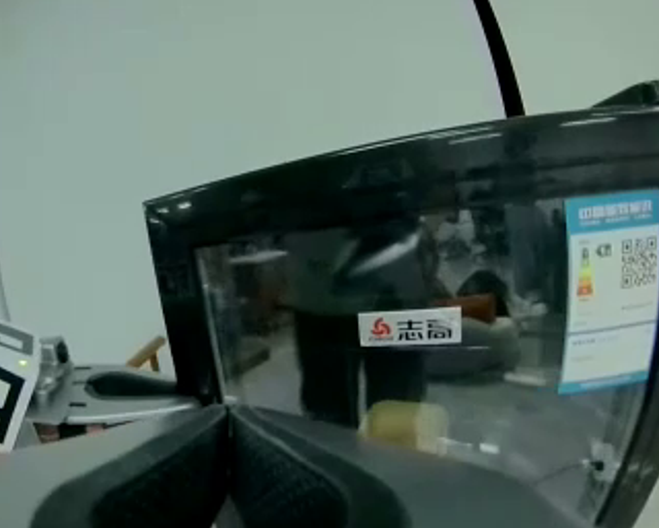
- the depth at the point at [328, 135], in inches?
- 32 inches
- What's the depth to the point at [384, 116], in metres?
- 0.84 metres
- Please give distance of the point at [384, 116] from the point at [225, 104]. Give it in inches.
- 17 inches
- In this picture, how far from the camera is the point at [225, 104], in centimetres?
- 76 centimetres
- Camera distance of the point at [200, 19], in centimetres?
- 70 centimetres
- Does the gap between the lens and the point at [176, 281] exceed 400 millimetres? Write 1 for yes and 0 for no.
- 0
